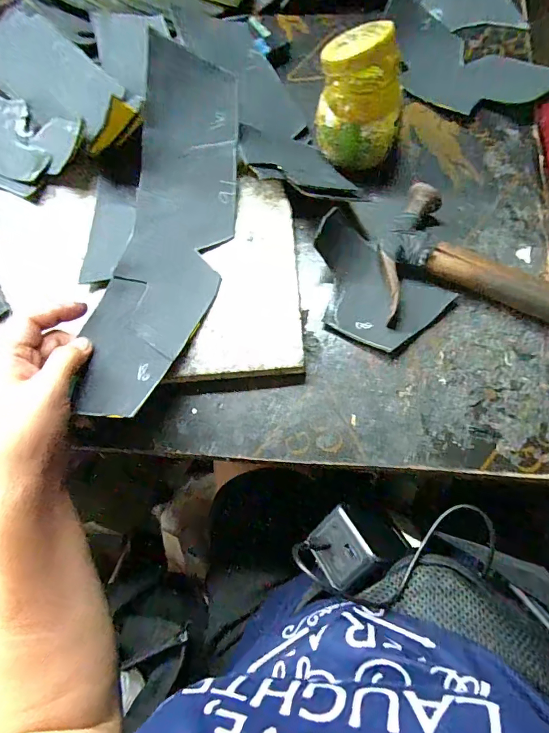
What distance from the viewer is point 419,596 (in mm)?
301

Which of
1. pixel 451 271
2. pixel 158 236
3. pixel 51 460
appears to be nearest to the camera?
pixel 51 460

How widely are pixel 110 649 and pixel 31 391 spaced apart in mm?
212

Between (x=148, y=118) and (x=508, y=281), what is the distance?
1.064 feet

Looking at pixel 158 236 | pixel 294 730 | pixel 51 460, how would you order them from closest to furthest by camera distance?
pixel 294 730 → pixel 51 460 → pixel 158 236

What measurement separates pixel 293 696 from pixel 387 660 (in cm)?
6.4

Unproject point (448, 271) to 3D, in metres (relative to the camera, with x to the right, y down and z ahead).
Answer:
(0.137, -0.075, 0.324)

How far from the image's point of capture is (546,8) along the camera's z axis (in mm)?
1071

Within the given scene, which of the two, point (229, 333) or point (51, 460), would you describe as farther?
point (229, 333)

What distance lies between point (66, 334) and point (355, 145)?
0.939 ft

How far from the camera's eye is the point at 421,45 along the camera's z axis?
1.354 ft

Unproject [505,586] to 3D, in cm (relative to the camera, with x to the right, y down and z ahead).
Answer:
(17.9, 17.0, 31.9)

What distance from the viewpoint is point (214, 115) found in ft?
1.175

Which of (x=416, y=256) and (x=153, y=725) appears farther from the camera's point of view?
(x=416, y=256)

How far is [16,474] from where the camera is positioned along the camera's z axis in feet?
0.897

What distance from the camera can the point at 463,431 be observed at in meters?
0.311

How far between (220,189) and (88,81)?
7.81 inches

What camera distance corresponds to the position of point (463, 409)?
12.40 inches

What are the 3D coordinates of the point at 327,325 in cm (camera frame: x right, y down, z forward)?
(4.5, -3.4, 34.8)

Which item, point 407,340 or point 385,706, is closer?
point 385,706

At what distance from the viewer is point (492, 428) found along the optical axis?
30.9cm

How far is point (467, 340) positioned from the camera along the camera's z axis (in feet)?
1.082

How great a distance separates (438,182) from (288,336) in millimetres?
202
